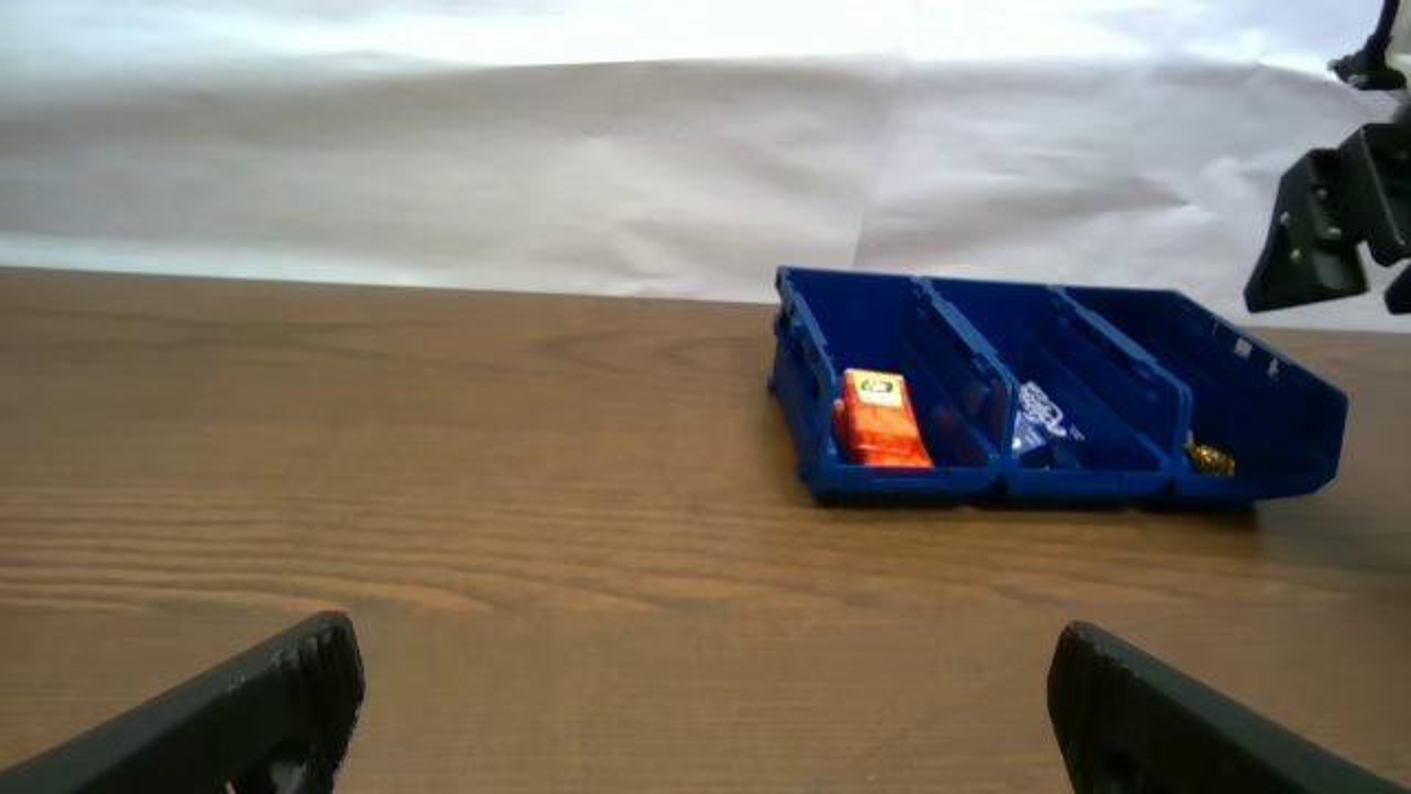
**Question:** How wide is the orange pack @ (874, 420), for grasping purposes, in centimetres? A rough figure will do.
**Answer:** The orange pack @ (874, 420) has a width of 4 cm.

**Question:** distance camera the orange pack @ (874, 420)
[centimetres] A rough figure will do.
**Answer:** Seen from the camera, the orange pack @ (874, 420) lies at a depth of 40 cm.

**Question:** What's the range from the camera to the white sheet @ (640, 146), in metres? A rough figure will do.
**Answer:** The white sheet @ (640, 146) has a depth from the camera of 0.56 m.

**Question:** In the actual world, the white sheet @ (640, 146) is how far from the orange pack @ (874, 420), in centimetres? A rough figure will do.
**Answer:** A string stretched from the white sheet @ (640, 146) to the orange pack @ (874, 420) would measure 30 cm.

